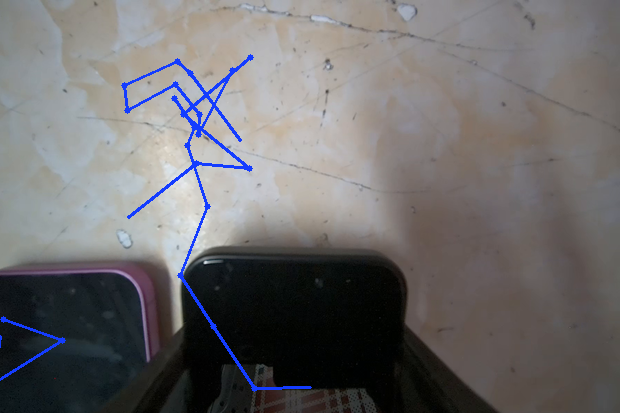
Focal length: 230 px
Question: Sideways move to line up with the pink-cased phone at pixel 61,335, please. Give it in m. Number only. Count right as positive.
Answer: -0.088

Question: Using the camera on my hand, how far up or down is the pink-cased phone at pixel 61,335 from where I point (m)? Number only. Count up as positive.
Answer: +0.004

